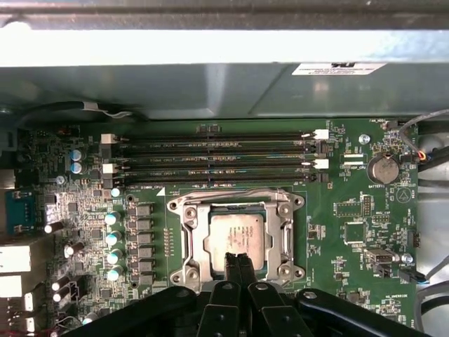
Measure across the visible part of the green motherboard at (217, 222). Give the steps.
True span ≈ 29.6 cm
Opposite edges: (36, 222), (415, 222)
Apparent span = 415 − 36 = 379 px
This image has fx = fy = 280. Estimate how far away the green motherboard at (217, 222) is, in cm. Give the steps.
Depth = focal length × true span ÷ apparent span = 280 × 29.6 ÷ 379 = 21.9 cm
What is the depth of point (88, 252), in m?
0.21
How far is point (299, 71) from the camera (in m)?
0.10
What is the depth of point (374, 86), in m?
0.13
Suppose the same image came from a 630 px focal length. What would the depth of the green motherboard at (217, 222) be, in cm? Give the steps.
Depth = focal length × true span ÷ apparent span = 630 × 29.6 ÷ 379 = 49.2 cm
